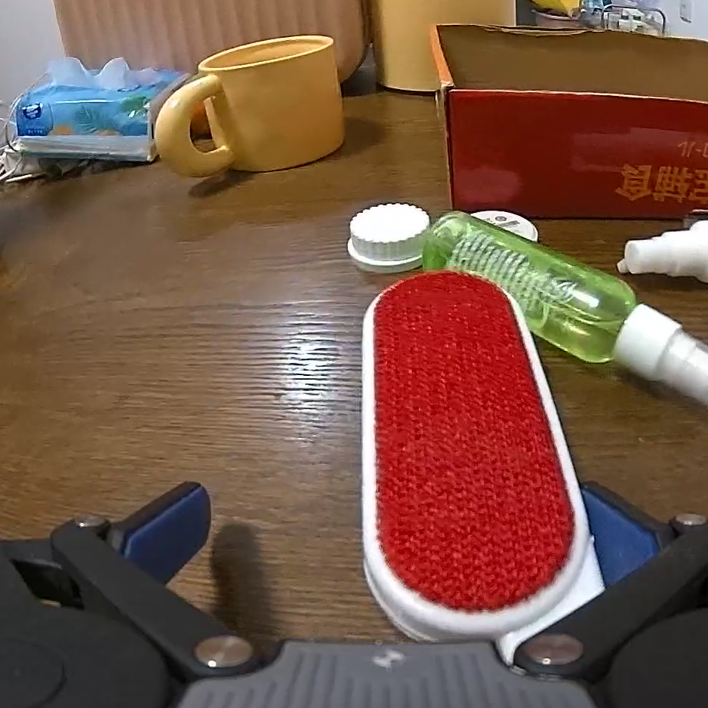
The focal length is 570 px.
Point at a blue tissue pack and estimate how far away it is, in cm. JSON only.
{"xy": [92, 109], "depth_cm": 37.7}
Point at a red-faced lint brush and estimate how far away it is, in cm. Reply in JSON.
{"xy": [461, 441], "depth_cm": 14.1}
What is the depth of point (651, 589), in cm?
7.2
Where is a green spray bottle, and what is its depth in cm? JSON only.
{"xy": [552, 291], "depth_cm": 19.7}
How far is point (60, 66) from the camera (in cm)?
38.3
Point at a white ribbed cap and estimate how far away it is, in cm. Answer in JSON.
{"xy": [388, 236], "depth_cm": 25.3}
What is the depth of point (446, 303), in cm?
18.4
